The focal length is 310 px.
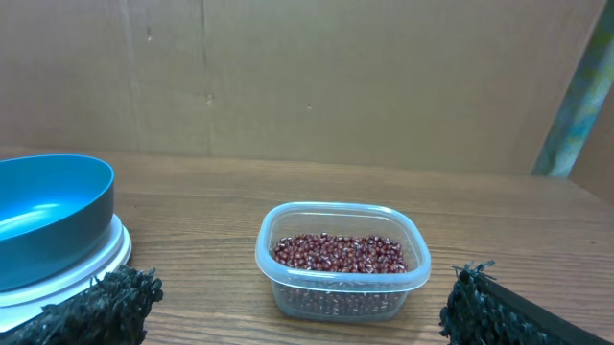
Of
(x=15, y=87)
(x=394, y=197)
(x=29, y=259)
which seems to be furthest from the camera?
(x=15, y=87)

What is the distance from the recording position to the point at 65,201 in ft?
1.199

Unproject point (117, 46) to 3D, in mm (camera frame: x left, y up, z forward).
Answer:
(334, 223, 553)

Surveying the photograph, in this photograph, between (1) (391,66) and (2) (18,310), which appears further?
(1) (391,66)

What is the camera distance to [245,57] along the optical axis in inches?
21.82

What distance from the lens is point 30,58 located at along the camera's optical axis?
566 mm

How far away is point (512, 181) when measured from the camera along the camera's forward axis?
59.4 centimetres

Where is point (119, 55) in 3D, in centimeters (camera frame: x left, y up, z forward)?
(33.4, 21.0, 55.9)

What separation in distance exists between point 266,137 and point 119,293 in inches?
21.53

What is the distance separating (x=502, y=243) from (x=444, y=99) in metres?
0.280

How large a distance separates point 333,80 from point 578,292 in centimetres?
44.9

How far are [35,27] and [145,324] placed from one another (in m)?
0.575

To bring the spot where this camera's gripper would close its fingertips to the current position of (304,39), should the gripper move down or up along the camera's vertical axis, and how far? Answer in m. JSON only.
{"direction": "up", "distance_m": 0.262}

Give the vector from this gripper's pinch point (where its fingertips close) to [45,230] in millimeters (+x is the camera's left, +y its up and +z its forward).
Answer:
(205, -12, 150)

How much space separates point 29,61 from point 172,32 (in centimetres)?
28.0

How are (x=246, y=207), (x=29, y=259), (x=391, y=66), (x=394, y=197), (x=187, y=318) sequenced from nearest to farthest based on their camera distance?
(x=29, y=259) → (x=187, y=318) → (x=246, y=207) → (x=394, y=197) → (x=391, y=66)

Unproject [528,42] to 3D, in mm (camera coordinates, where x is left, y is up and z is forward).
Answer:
(-382, 219, 526)

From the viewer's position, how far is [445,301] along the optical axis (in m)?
0.321

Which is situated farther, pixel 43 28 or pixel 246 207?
pixel 43 28

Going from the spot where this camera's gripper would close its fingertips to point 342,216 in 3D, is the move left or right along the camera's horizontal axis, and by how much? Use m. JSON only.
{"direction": "right", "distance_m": 0.044}

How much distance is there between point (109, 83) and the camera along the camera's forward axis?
581 millimetres

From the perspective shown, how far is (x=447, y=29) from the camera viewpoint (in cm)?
52.2

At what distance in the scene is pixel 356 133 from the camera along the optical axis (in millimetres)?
605

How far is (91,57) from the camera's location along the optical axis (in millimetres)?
561

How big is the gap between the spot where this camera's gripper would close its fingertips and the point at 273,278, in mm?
173

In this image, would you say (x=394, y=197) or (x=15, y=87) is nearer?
(x=394, y=197)

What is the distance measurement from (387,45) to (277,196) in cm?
32.1
